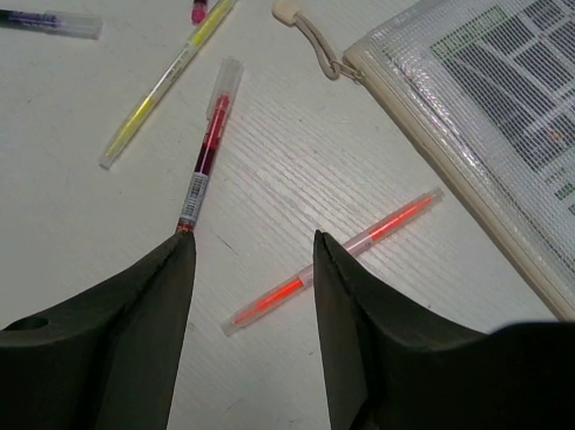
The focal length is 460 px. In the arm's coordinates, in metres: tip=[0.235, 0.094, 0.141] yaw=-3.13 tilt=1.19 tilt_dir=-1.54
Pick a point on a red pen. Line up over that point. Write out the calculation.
Red pen: pixel (231, 68)
Spot straight below the gripper: (270, 285)
Error right in the picture ~ -0.027 m
Error up in the picture ~ 0.142 m
Picture right, in the arm's axes = (cos(yaw), sin(yaw)) = (cos(-3.13), sin(-3.13)) = (-1.000, -0.012)
Picture up, in the arm's axes = (-sin(yaw), cos(yaw)) = (0.012, -1.000)
Move = error right * picture right + error up * picture up = -0.027 * (-1.000, -0.012) + 0.142 * (0.012, -1.000) = (0.029, -0.142) m
Target = tip + move = (0.235, 0.094) + (0.029, -0.142) = (0.264, -0.048) m
Length of the move = sqrt(0.029**2 + (-0.142)**2) = 0.145 m
Lined up before moving (within 0.02 m)? 0.145 >= 0.02, so no
